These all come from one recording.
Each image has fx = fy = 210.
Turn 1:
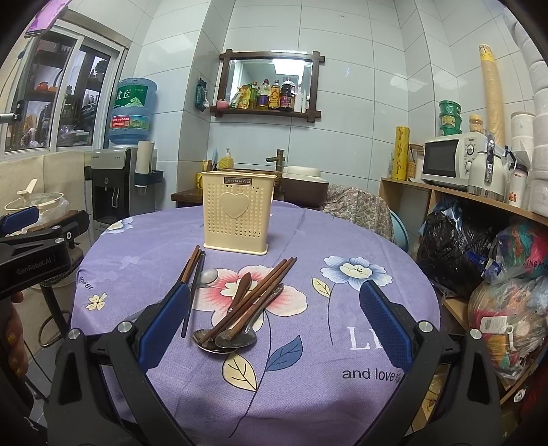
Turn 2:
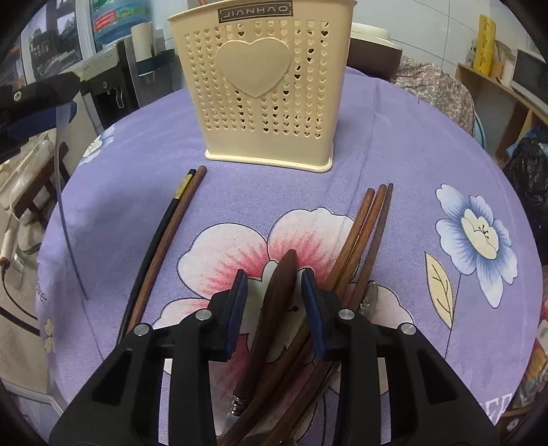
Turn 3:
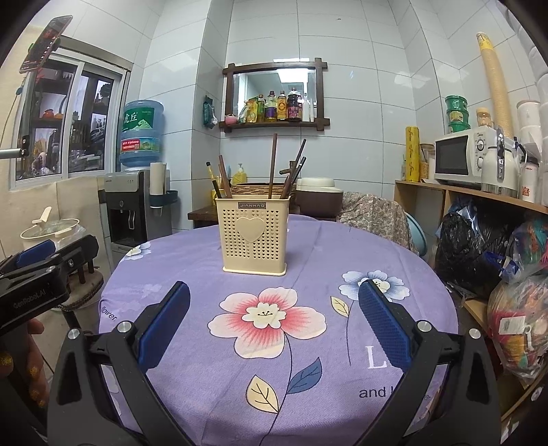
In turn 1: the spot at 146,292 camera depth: 247 millimetres
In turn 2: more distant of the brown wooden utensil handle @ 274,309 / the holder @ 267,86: the holder
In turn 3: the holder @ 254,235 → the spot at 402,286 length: 313 millimetres
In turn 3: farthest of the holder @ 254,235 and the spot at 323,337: the holder @ 254,235
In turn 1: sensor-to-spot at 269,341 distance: 201 millimetres
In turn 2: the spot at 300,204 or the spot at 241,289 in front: the spot at 241,289
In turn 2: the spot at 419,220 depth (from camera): 154 millimetres
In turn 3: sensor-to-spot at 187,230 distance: 1205 millimetres
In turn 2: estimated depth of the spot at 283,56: 114 millimetres
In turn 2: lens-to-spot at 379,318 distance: 110 millimetres
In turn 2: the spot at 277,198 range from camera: 173 millimetres
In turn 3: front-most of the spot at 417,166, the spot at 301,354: the spot at 301,354
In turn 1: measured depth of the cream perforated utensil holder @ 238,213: 399 millimetres
